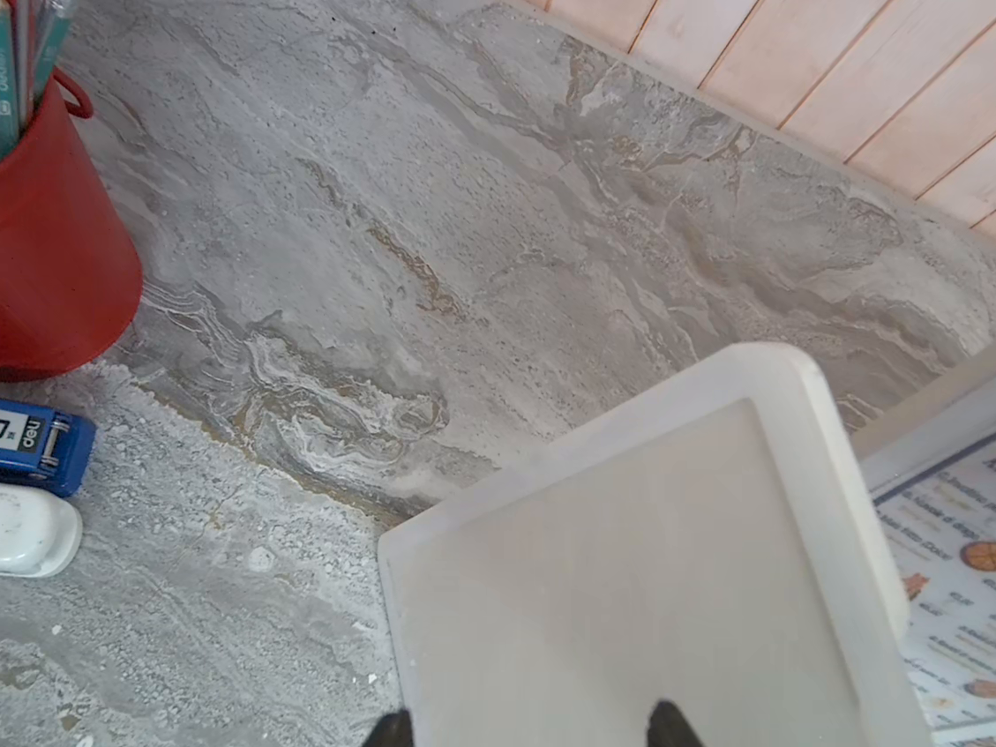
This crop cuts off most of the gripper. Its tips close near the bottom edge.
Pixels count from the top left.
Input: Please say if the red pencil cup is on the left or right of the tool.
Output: left
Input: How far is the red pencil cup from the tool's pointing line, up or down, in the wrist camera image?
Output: up: 1.3 inches
